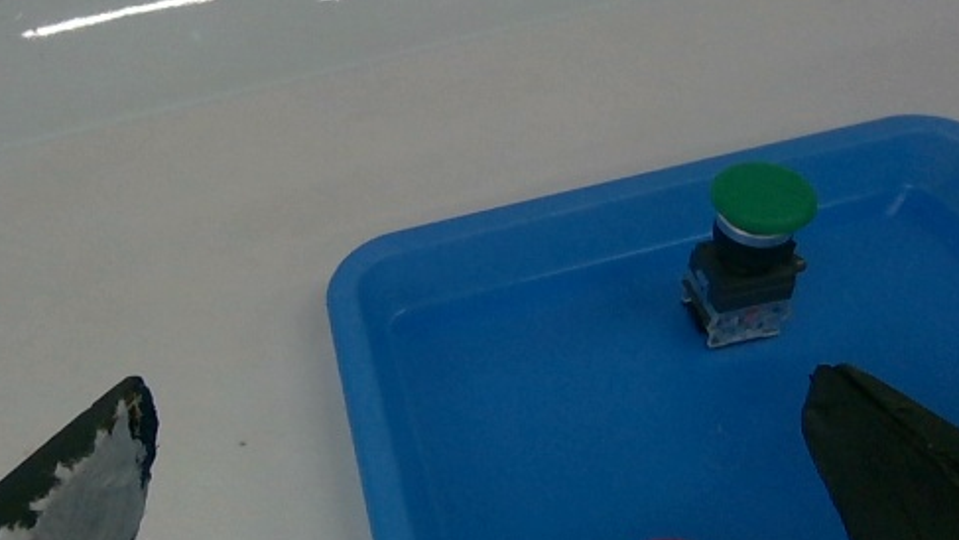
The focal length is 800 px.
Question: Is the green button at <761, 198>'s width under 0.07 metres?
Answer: Yes.

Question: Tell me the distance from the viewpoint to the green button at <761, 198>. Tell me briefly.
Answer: The green button at <761, 198> is at a depth of 29.2 centimetres.

